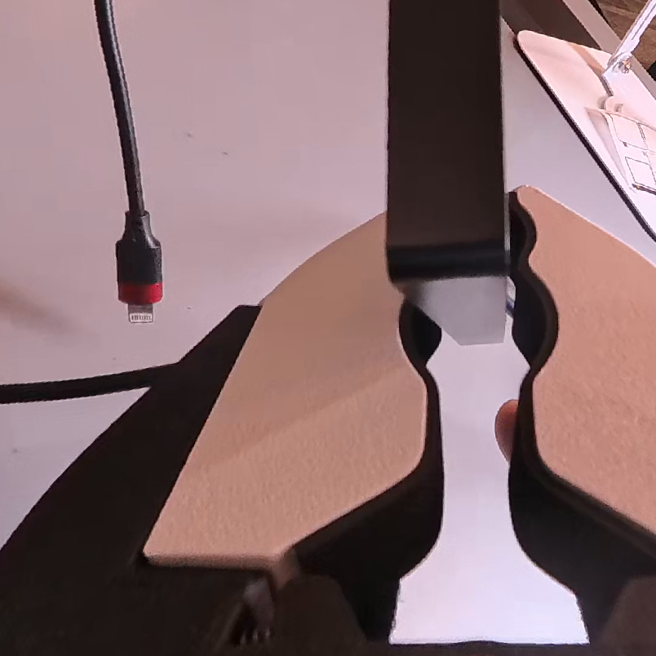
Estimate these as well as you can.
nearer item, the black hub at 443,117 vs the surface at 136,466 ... the black hub at 443,117
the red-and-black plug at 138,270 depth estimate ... 19 centimeters
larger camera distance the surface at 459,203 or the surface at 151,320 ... the surface at 151,320
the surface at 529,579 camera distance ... 23 centimeters
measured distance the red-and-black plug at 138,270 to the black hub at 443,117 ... 14 centimeters
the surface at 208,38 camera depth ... 31 centimeters
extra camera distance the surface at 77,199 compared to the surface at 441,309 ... 16 centimeters
